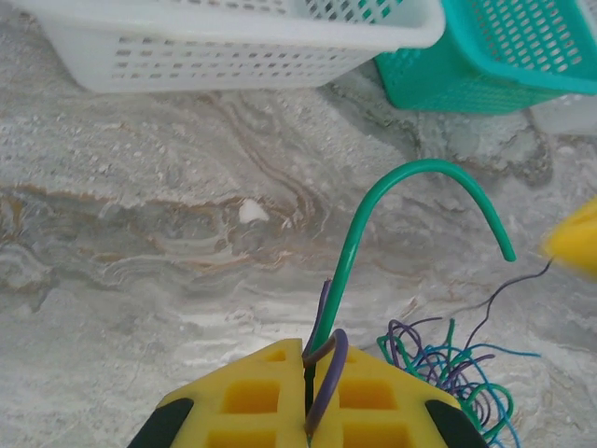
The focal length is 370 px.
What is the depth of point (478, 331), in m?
0.323
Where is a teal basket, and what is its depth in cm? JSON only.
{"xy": [508, 69], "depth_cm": 27.8}
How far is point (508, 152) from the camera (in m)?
0.442
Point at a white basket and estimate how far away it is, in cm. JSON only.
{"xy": [117, 46], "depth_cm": 17.1}
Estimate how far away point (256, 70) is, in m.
0.243
